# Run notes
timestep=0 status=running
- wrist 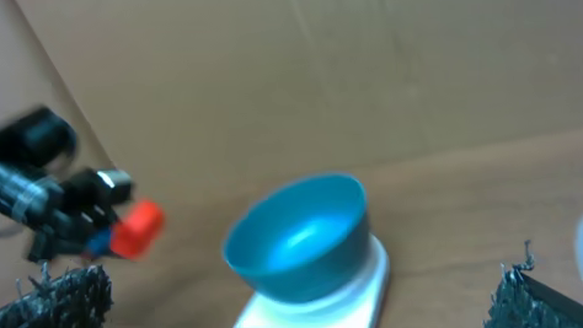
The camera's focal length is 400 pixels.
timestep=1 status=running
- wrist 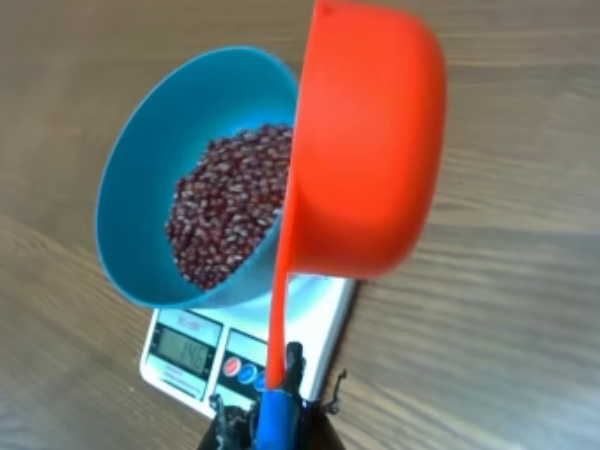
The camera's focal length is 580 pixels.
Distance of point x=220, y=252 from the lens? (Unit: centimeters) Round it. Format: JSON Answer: {"value_cm": 37}
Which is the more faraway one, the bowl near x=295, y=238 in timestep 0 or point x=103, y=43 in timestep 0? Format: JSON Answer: {"value": "point x=103, y=43 in timestep 0"}
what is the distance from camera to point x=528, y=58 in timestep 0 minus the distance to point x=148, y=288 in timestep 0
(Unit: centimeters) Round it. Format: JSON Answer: {"value_cm": -13}
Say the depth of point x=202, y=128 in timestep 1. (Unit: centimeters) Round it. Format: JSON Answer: {"value_cm": 42}
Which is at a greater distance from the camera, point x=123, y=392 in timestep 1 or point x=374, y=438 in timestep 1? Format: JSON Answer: {"value": "point x=123, y=392 in timestep 1"}
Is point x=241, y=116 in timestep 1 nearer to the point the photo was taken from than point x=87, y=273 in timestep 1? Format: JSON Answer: {"value": true}
